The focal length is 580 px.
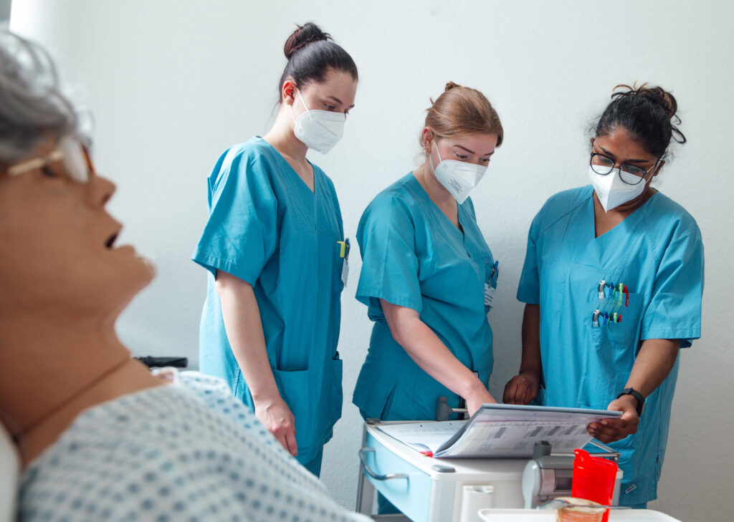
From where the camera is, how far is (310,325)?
4.21 feet

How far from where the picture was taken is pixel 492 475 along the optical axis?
107 centimetres

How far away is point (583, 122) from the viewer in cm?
175

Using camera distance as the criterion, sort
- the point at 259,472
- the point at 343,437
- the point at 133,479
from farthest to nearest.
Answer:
the point at 343,437 → the point at 259,472 → the point at 133,479

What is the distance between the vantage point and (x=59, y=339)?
57 cm

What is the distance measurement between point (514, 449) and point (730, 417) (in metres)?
0.92

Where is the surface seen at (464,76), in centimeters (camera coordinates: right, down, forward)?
(31, -58, 180)

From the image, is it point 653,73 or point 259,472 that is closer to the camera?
point 259,472

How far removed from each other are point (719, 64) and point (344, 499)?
5.72 feet

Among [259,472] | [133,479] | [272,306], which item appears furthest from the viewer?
[272,306]

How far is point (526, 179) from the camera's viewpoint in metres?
1.79

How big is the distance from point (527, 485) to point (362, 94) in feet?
4.21

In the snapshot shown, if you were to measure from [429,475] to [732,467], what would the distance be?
1.15m

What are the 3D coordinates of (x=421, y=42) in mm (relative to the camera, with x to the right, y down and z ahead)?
(173, -688, 1812)

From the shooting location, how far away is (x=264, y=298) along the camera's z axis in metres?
1.25

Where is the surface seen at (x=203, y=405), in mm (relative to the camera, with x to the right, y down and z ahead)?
(-169, 150, 597)

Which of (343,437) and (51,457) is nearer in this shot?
(51,457)

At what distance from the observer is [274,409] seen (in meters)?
1.14

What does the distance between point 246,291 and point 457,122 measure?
681 mm

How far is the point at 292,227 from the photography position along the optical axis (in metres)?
1.24

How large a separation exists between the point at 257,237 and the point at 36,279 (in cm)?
63

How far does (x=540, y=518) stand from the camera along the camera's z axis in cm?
95
